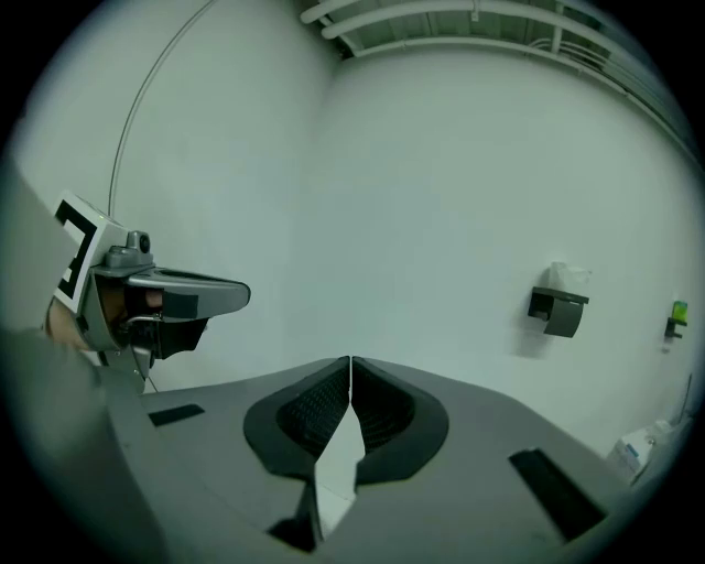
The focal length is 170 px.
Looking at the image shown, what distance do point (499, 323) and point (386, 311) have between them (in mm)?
419

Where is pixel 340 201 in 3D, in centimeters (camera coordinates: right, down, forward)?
(-5.4, -35.3, 71.4)

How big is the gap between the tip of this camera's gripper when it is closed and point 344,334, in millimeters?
634

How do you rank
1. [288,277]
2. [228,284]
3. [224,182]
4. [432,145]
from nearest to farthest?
[228,284] < [224,182] < [432,145] < [288,277]

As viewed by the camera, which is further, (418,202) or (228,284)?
(418,202)

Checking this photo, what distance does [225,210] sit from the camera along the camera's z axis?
0.493 metres

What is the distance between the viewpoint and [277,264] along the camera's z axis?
0.766 m

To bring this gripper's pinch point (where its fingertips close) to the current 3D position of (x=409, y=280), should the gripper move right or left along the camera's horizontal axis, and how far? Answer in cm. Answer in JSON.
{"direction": "right", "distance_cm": 21.5}

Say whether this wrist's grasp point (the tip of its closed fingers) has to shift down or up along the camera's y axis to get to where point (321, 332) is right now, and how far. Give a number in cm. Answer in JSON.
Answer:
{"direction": "down", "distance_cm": 20.0}

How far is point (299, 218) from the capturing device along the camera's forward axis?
81.5 centimetres

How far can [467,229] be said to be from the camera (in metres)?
0.505

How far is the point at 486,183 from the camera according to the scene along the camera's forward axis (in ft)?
1.519

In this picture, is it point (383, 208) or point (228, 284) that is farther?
point (383, 208)

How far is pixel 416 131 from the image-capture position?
55.9 cm

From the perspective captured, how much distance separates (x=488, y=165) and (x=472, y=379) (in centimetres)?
80.7

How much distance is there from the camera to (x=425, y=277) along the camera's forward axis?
1.874 feet

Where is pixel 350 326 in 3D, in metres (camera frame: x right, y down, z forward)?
(-0.008, 0.205, 0.696)

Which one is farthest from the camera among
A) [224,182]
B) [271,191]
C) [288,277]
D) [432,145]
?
[288,277]

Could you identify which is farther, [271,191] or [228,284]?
[271,191]

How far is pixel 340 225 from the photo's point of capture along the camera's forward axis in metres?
0.714

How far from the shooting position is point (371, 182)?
0.652 m

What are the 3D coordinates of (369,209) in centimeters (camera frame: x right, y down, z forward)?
(7.0, -28.6, 65.9)

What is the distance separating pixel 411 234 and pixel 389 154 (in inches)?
14.83

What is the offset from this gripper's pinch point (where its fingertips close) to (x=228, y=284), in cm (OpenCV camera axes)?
(-9.5, -4.8, 1.2)

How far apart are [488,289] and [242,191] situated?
0.970 metres

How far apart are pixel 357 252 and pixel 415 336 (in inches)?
15.85

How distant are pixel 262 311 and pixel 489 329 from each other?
0.936 metres
